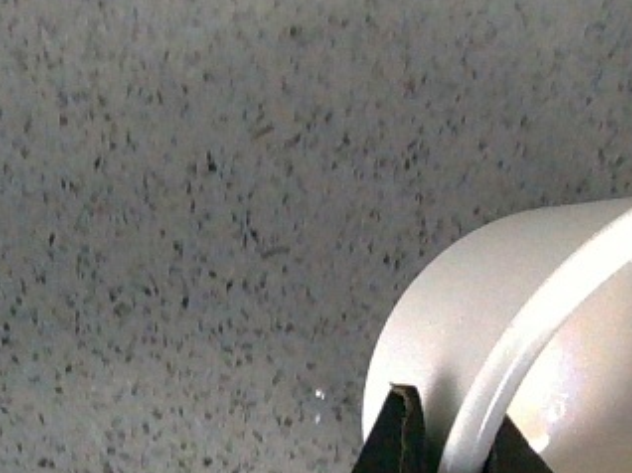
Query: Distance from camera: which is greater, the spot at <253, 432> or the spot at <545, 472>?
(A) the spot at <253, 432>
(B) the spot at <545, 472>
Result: A
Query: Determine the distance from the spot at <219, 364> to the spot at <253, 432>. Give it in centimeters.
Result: 1.8 cm
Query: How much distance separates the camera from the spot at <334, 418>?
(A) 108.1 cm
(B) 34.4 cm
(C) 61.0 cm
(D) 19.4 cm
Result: D
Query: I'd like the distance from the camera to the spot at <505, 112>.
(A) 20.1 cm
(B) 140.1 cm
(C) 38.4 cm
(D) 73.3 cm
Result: A
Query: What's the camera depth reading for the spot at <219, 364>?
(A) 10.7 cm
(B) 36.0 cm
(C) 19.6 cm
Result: C
